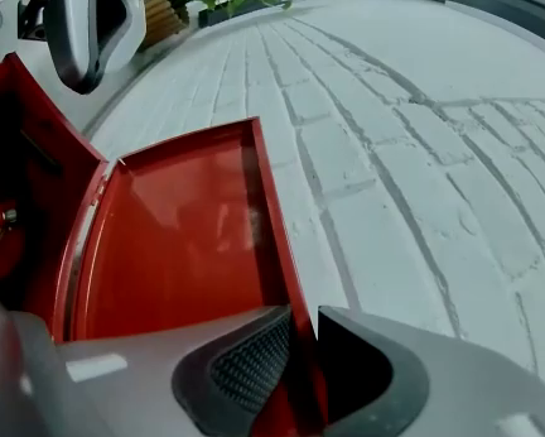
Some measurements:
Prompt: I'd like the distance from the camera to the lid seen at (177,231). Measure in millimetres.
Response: I'd estimate 167 millimetres.

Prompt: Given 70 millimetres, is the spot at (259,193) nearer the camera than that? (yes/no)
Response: No.

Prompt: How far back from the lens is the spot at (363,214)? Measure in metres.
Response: It's about 0.141 metres away.

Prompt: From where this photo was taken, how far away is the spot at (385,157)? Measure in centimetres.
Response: Its depth is about 16.1 centimetres.

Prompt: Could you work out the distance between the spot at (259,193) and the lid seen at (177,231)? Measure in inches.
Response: The distance is about 3.2 inches.

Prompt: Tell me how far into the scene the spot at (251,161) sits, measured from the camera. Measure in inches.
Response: About 7.6 inches.

